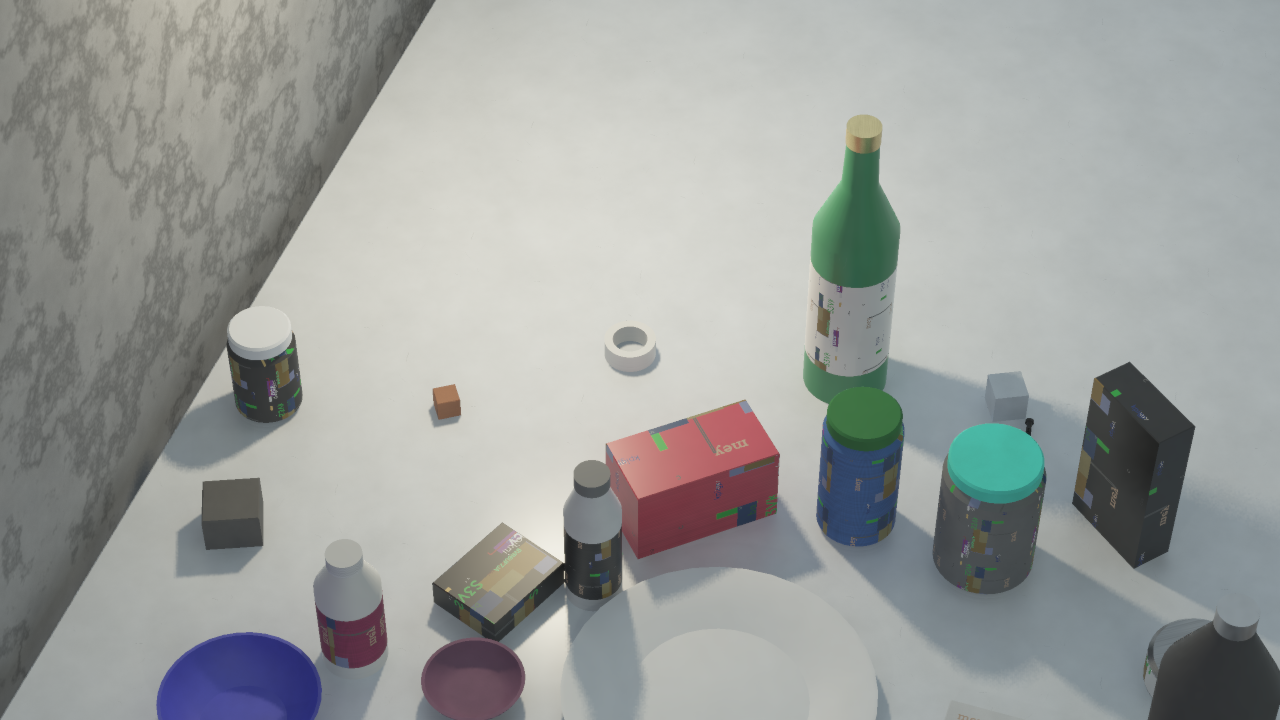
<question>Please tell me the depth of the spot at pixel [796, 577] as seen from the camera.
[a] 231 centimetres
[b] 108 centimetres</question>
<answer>a</answer>
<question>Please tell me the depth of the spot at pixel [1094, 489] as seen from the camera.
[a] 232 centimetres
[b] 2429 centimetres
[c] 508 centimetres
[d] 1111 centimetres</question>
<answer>a</answer>
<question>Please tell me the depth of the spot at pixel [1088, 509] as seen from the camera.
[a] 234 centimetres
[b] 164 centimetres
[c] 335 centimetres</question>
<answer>a</answer>
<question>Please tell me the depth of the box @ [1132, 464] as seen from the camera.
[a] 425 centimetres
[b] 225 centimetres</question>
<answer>b</answer>
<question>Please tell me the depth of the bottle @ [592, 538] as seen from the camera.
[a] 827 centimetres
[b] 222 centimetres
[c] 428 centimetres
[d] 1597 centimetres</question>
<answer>b</answer>
